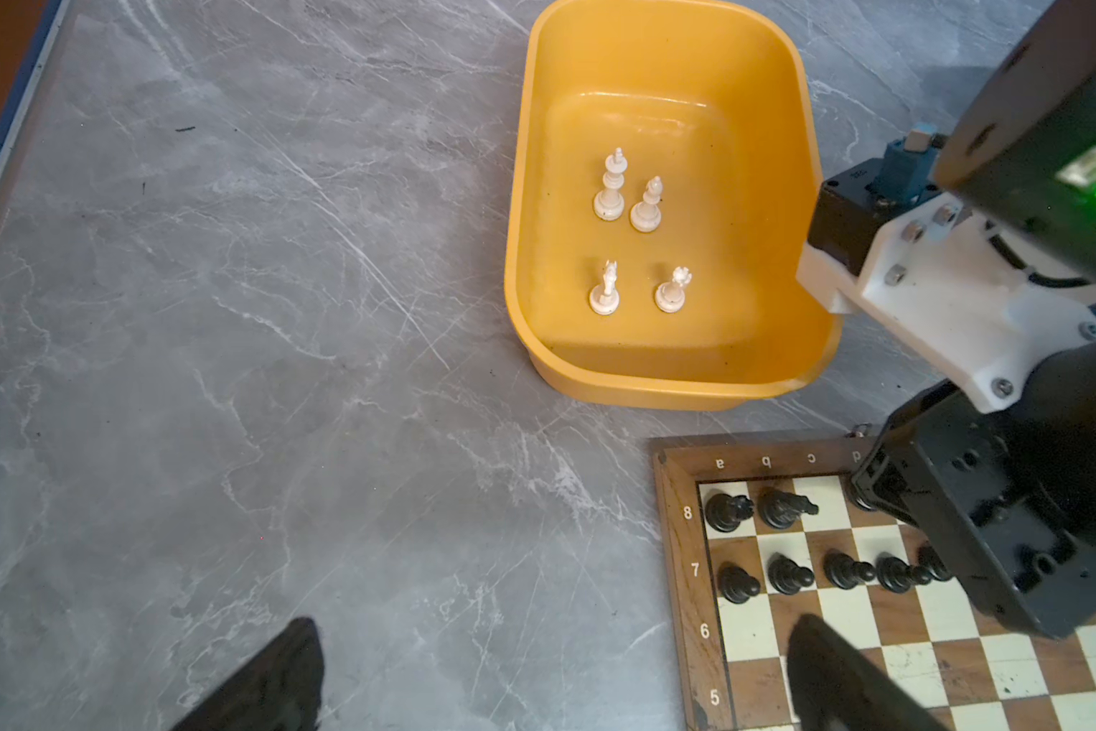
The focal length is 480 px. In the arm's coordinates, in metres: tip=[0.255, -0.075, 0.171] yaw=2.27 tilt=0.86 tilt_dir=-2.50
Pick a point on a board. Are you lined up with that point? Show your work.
Board: pixel (1070, 711)
Where the gripper would land if lowered straight down: (531, 607)
Error right in the picture ≈ 0.253 m
Error up in the picture ≈ -0.043 m
Picture right, in the arm's axes = (cos(yaw), sin(yaw)) = (cos(2.27), sin(2.27)) = (-0.644, 0.765)
Picture up, in the arm's axes = (-sin(yaw), cos(yaw)) = (-0.765, -0.644)
Move = error right · picture right + error up · picture up = 0.253 · (-0.644, 0.765) + (-0.043) · (-0.765, -0.644) = (-0.130, 0.221) m
Target = tip + move = (0.255, -0.075) + (-0.130, 0.221) = (0.125, 0.146) m
Distance to move = √((-0.130)² + 0.221²) = 0.256 m
Lined up (within 0.02 m)? 0.256 ≥ 0.02, so no
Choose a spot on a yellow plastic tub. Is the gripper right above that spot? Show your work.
Yellow plastic tub: pixel (668, 77)
Where the gripper would land if lowered straight down: (531, 607)
Error right in the picture ≈ 0.091 m
Error up in the picture ≈ 0.316 m
Picture right, in the arm's axes = (cos(yaw), sin(yaw)) = (cos(2.27), sin(2.27)) = (-0.644, 0.765)
Picture up, in the arm's axes = (-sin(yaw), cos(yaw)) = (-0.765, -0.644)
Move = error right · picture right + error up · picture up = 0.091 · (-0.644, 0.765) + 0.316 · (-0.765, -0.644) = (-0.300, -0.134) m
Target = tip + move = (0.255, -0.075) + (-0.300, -0.134) = (-0.045, -0.209) m
Distance to move = √((-0.300)² + (-0.134)²) = 0.329 m
Lined up (within 0.02 m)? 0.329 ≥ 0.02, so no
